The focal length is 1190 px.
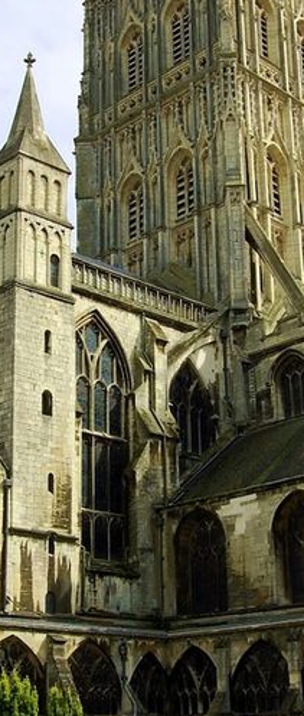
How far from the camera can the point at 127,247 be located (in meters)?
64.8

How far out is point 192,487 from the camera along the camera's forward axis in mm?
48353

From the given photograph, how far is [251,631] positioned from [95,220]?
3292 cm

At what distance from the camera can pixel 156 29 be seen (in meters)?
66.8

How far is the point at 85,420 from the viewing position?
4789 centimetres

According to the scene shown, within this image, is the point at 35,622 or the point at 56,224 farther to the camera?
the point at 56,224

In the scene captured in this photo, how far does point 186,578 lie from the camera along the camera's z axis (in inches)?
1844

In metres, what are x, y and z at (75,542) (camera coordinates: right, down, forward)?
(-2.80, 6.74, 43.53)

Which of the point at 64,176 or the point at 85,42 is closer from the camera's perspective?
the point at 64,176

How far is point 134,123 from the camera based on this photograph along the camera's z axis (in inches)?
2614

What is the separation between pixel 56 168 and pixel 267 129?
18.5 metres

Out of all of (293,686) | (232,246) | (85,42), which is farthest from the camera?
(85,42)

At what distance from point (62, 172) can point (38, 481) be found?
1299 cm

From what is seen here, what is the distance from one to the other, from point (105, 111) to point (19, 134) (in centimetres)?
2206

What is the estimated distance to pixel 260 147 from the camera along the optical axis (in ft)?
202

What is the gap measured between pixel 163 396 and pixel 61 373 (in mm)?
6615

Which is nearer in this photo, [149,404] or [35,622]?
[35,622]

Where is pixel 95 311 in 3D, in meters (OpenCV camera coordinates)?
(-2.33, -1.94, 49.20)

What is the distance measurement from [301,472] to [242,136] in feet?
77.6

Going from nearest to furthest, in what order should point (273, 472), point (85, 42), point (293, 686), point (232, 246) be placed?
1. point (293, 686)
2. point (273, 472)
3. point (232, 246)
4. point (85, 42)

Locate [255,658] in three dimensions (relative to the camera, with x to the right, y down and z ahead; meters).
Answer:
(3.43, 9.94, 39.38)

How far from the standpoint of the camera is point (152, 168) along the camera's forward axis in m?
64.1

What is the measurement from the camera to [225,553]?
44.8 metres
